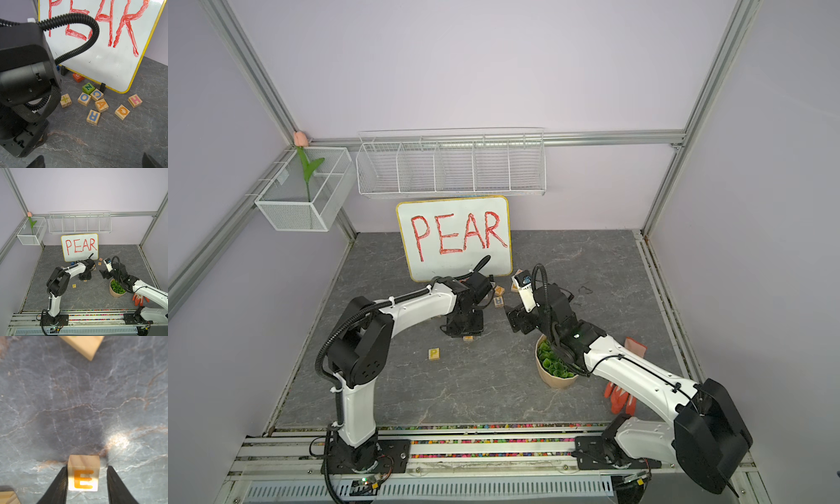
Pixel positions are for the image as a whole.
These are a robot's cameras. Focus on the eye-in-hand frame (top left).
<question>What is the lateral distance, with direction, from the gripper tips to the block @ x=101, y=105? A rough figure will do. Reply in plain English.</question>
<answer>Lining my fingers up with the block @ x=101, y=105 takes a sideways move of 23 mm right.</answer>
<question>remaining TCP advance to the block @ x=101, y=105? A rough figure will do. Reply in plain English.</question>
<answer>Along the gripper's pointing direction, the block @ x=101, y=105 lies ahead of the fingertips by 220 mm.</answer>
